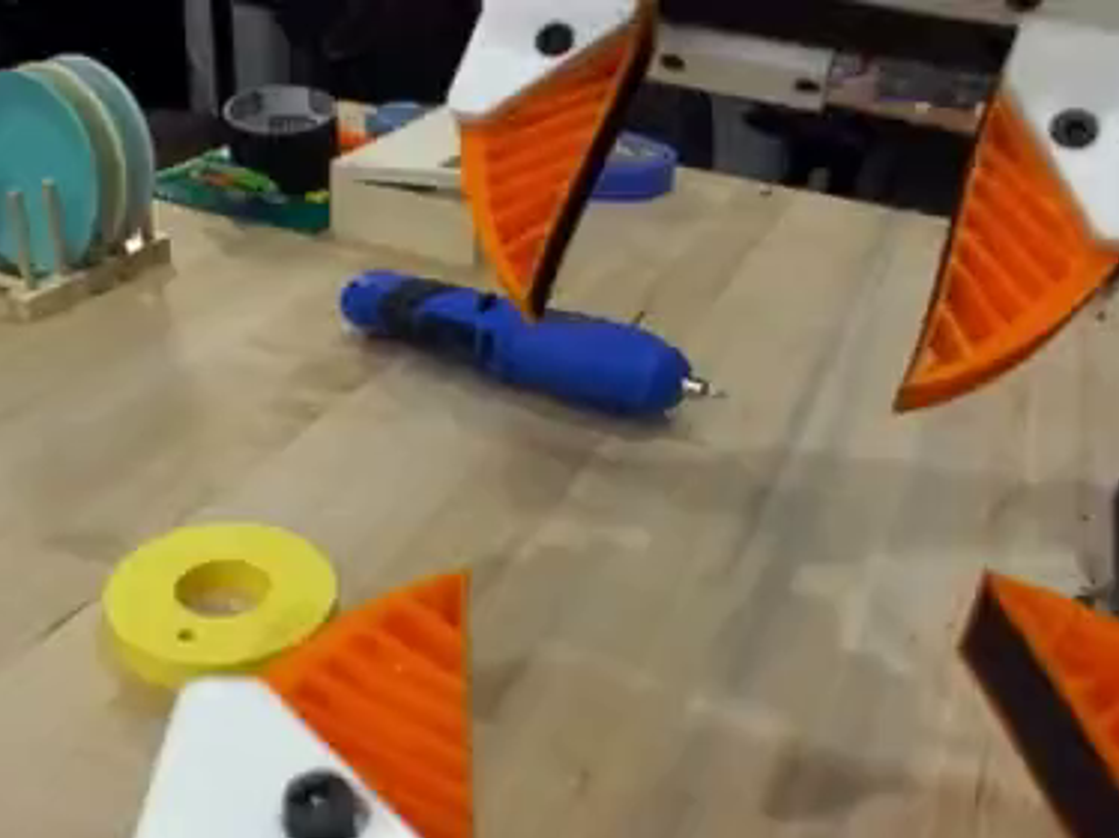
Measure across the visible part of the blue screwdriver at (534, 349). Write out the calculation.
Physical size ≈ 21.7 cm
Endpoints: (342, 306), (712, 390)
Apparent size = sqrt((712 - 342)^2 + (390 - 306)^2) = 379 px
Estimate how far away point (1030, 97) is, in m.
0.258
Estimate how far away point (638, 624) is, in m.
0.446
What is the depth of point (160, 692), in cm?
39.8
